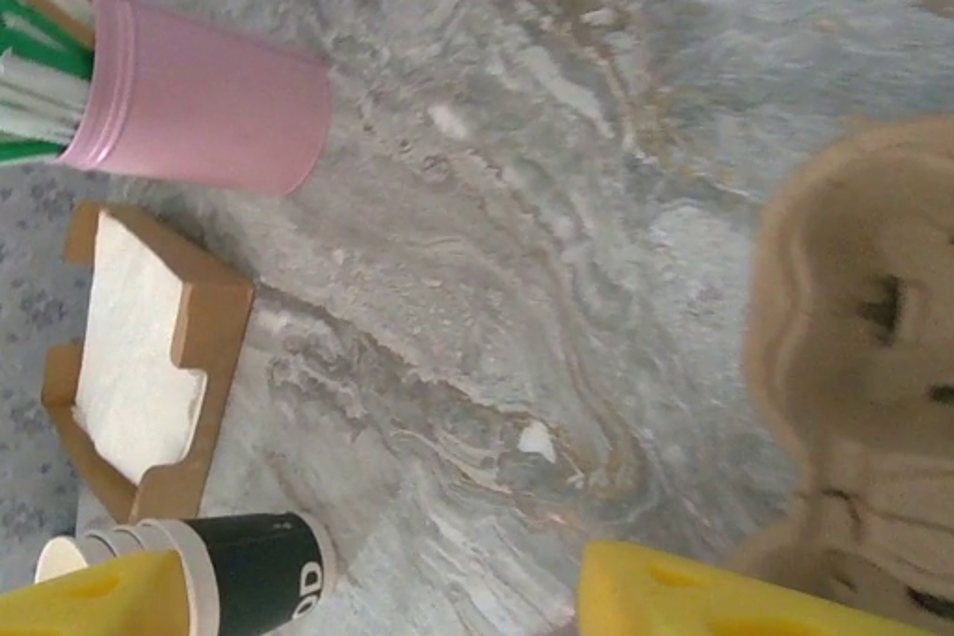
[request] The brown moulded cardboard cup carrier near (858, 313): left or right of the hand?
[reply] Right, judging by the image.
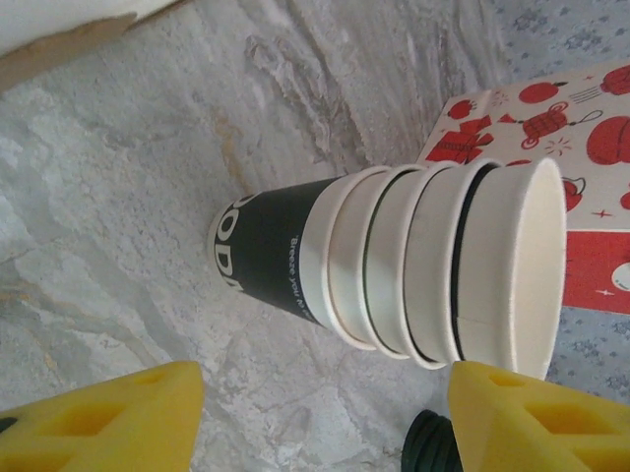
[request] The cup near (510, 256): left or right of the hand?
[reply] Right, judging by the image.
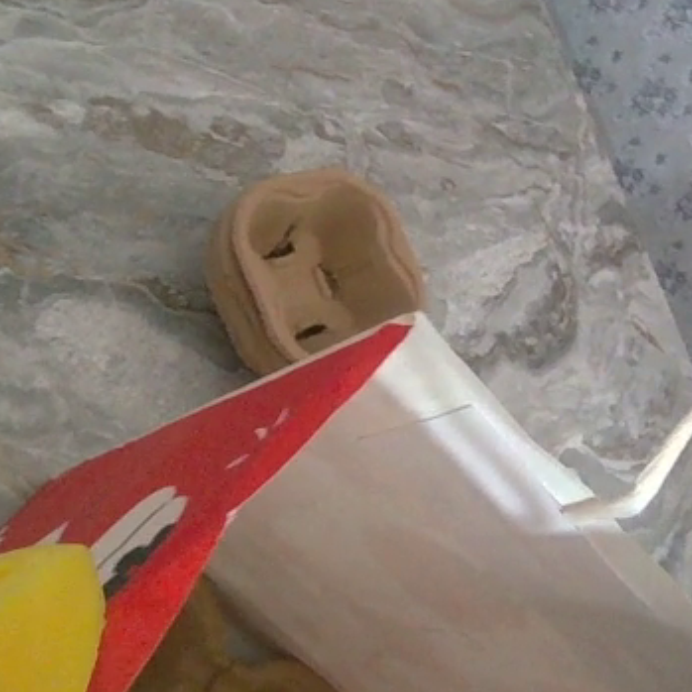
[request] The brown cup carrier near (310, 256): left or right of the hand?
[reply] Left, judging by the image.
